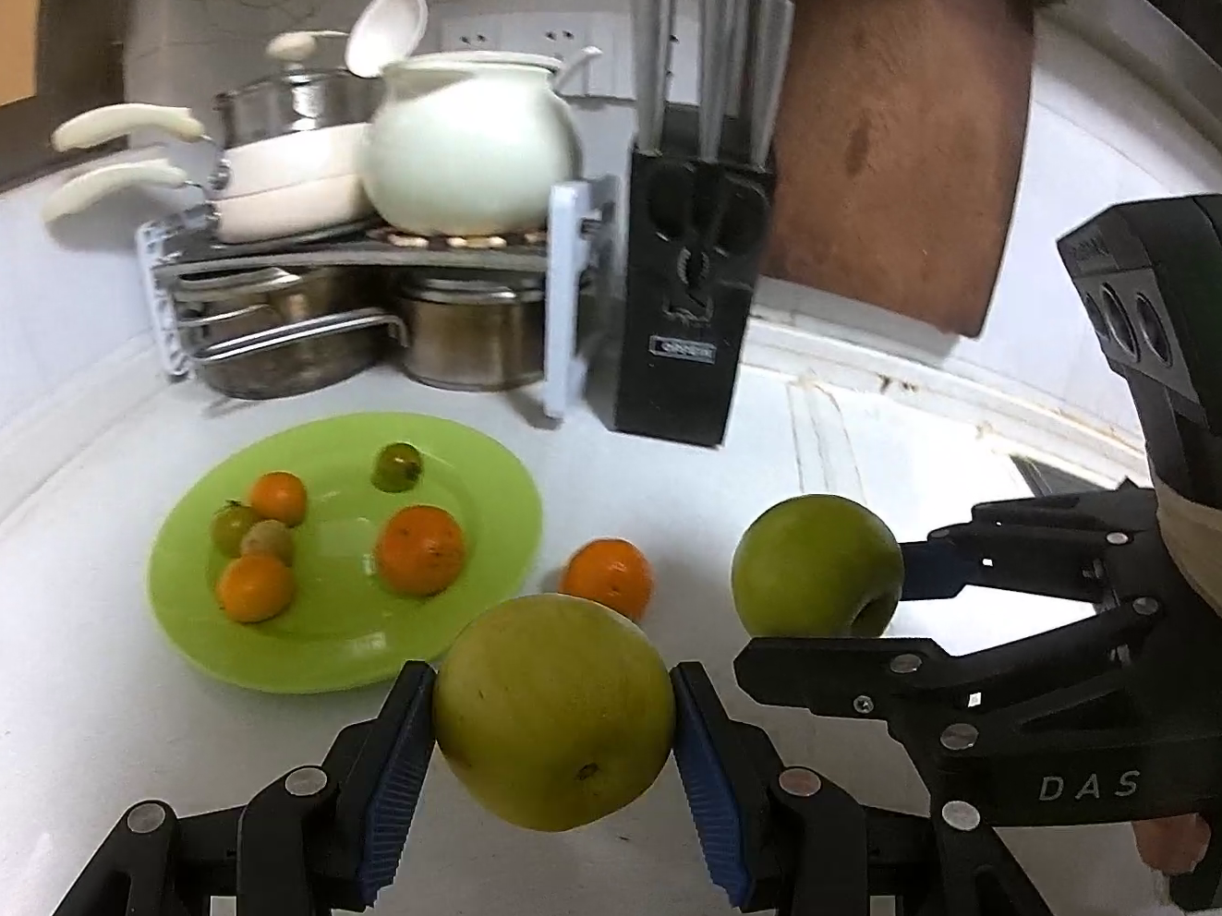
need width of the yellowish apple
Approximately 4.6 cm.
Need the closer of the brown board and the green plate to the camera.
The green plate, by the look of it.
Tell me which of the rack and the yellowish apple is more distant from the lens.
The rack is the more distant one.
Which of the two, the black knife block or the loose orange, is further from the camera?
The black knife block lies farther out.
